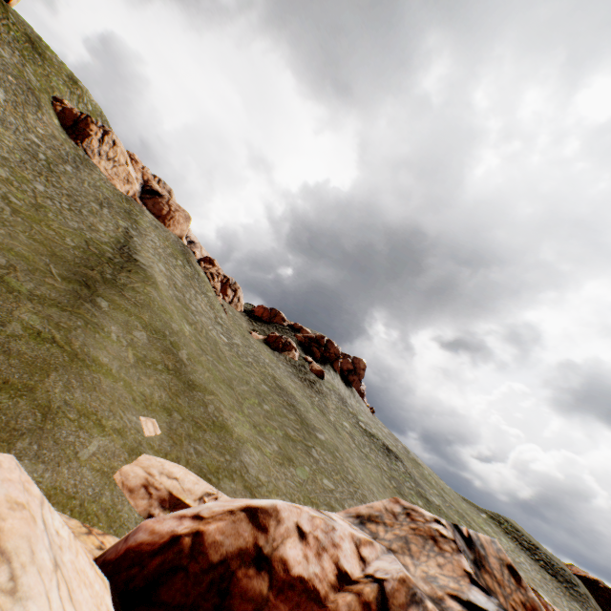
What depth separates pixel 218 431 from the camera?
1647 centimetres

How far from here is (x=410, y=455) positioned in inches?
2211

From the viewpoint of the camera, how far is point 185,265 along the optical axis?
138 ft

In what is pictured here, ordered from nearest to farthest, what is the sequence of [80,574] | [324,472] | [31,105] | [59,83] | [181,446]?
[80,574], [181,446], [324,472], [31,105], [59,83]

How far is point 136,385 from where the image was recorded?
1446 centimetres

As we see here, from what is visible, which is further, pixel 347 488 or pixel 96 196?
pixel 96 196

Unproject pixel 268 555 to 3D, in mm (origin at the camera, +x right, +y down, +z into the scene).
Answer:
(-711, 4830, 5910)

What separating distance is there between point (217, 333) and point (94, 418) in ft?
76.1

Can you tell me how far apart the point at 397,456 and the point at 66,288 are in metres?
44.2

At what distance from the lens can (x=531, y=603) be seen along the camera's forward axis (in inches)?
392

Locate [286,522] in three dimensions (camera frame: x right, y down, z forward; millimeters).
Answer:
(-400, 4668, 6566)

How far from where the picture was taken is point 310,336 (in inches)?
2402

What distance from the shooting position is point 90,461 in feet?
30.7

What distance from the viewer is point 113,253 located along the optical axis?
81.4ft

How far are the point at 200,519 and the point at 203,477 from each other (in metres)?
8.00

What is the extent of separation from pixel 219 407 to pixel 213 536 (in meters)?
13.7

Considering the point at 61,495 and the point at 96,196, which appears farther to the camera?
the point at 96,196

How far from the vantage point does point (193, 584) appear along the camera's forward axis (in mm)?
5051

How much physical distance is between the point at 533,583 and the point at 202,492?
48227 mm

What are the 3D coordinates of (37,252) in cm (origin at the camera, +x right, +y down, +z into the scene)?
(-1504, -298, 1716)

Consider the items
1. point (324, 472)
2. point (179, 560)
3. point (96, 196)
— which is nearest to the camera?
point (179, 560)

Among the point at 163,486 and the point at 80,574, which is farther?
the point at 163,486

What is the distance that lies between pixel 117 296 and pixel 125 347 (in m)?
5.02
